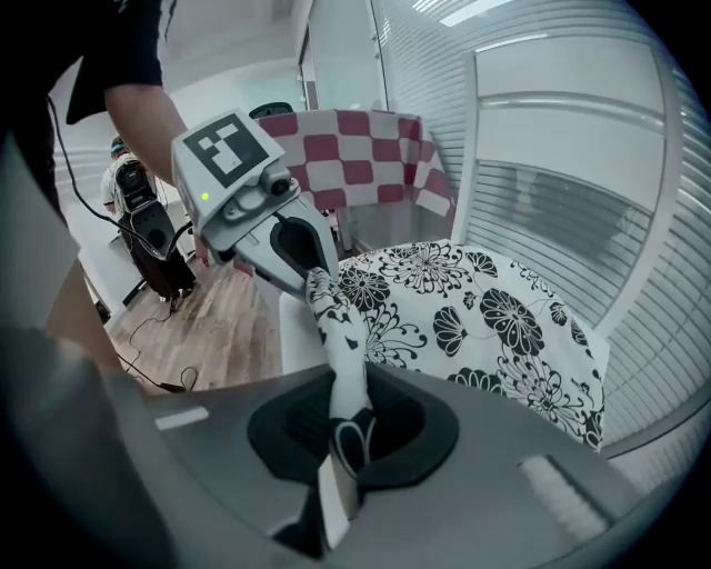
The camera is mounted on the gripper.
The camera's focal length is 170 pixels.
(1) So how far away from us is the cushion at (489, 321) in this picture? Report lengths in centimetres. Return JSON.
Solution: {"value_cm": 16.7}
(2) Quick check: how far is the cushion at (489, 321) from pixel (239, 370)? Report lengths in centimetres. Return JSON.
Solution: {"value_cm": 87.5}
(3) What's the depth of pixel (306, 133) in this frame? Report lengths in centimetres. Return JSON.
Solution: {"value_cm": 30.3}
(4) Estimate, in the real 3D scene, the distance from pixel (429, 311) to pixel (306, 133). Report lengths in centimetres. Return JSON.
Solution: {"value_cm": 44.4}
